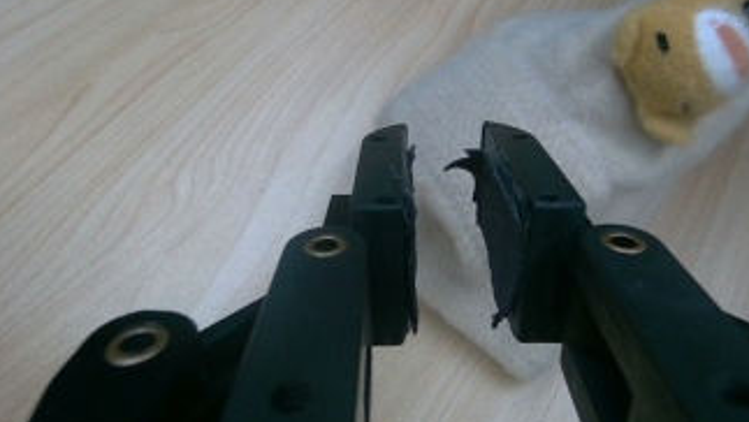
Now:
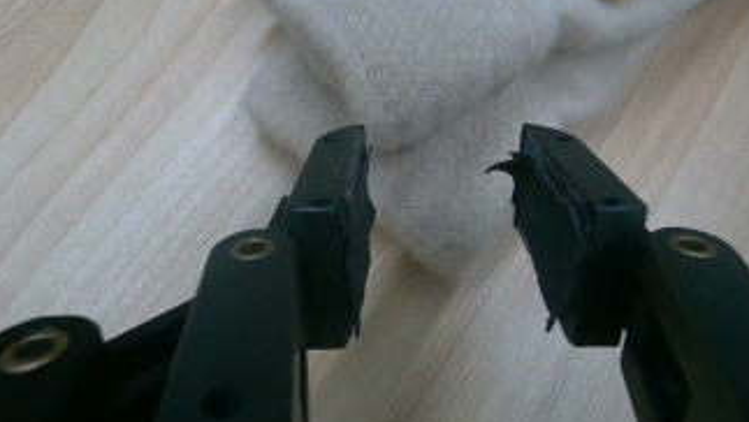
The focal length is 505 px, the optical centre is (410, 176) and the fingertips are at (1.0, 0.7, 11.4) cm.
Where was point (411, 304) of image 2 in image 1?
[500, 401]
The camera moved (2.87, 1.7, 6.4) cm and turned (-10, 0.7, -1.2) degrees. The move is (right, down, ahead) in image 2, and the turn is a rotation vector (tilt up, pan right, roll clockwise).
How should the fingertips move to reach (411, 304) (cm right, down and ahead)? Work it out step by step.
In image 1: (500, 401)
Lens distortion: small
Without the rotation = (500, 401) rotated by (10, -0.7, 1.2) degrees = (485, 303)
Disparity in x = 485 - 411 = 74 px
Pixels from centre = 485 - 410 = 75 px
Depth = (focal length * move right - pixels from centre * move ahead) / disparity = (505 * 2.87 - 75 * 6.4) / 74 = (1449.35 - 480) / 74 = 969.35 / 74 = 13.1 cm
Right of the camera = (x - centre x) * depth / focal length = (411 - 410) * 13.1 / 505 = 0.0 cm
Down from the camera = (y - centre y) * depth / focal length = (304 - 176) * 13.1 / 505 = 3.3 cm
From the fingertips = (right, down, depth) - fingertips = (0.0, 3.3, 13.1) - (1.0, 0.7, 11.4) = (-1.0, 2.6, 1.7) cm
Between the fingers? no
